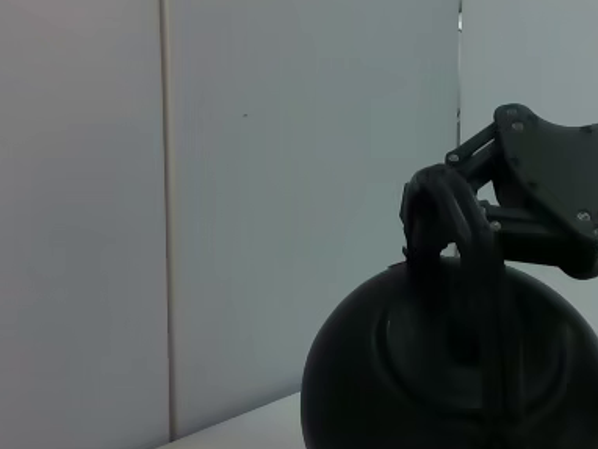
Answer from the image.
By how much does the camera's distance to the spot at 265,271 exceed its distance to the spot at 152,154? Round it. Answer: 0.10 m
distance the spot at 345,133 and the spot at 152,154
Round it. Answer: 0.22 m
What's the depth of the spot at 251,246 in this frame? Round it. Answer: 0.69 m
What's the spatial distance between the spot at 265,271 and the spot at 290,377? Round it. Answer: 0.09 m
How long would a straight line from the spot at 251,246 to the spot at 353,113 be? Round it. Answer: 0.16 m
What depth would a depth sensor at the camera report for the spot at 353,113? Round it. Answer: 0.78 m
